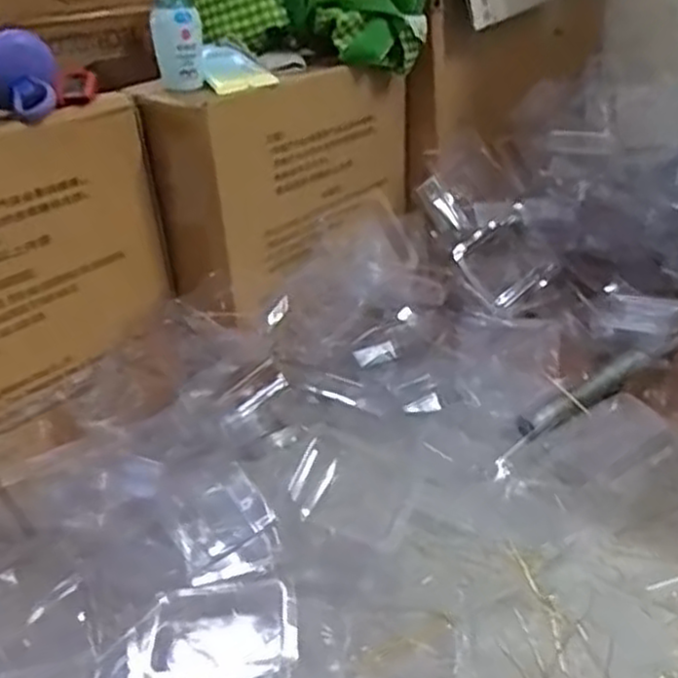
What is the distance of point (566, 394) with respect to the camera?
0.668 metres

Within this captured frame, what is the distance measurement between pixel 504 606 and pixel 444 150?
51.8 centimetres

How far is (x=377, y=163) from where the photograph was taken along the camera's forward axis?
0.819 m

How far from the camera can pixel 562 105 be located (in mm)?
845

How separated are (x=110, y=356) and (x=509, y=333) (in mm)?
354

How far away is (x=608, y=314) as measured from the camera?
0.763 m

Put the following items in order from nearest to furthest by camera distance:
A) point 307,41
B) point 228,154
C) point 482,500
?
point 482,500 → point 228,154 → point 307,41

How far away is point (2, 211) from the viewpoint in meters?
0.569

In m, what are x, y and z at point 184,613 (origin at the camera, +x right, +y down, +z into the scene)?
(-0.098, 0.176, 0.491)

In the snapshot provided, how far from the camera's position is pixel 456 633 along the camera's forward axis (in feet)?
1.559

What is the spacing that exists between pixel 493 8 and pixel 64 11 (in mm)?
430

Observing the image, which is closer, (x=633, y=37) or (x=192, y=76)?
(x=192, y=76)

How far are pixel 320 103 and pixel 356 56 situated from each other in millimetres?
58

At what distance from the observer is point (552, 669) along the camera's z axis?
44.6cm

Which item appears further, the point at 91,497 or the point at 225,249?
the point at 225,249

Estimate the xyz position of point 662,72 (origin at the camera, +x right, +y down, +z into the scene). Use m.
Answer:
(0.407, -0.333, 0.981)

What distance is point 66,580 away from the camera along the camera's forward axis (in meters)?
0.505

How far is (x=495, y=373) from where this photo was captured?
712mm

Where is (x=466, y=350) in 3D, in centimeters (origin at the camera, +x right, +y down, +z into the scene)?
(11.8, 1.1, 71.2)

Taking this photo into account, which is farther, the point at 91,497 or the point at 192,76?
the point at 192,76

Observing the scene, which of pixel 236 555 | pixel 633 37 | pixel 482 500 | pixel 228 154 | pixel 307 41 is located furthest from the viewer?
pixel 633 37

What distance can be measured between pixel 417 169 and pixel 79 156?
0.380 m

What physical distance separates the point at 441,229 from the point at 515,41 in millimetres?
248
